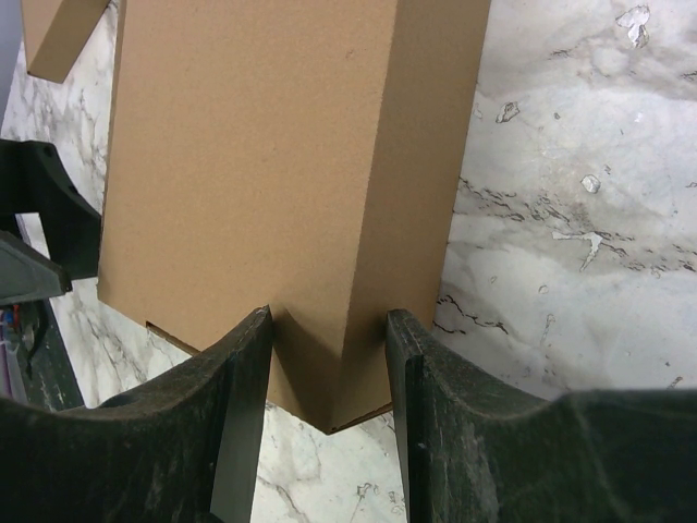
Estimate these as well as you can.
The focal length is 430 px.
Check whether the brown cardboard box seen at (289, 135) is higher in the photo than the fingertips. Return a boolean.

True

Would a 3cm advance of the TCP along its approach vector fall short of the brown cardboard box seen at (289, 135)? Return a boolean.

True

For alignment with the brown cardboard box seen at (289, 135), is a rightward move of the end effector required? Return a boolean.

False

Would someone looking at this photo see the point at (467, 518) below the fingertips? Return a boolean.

True

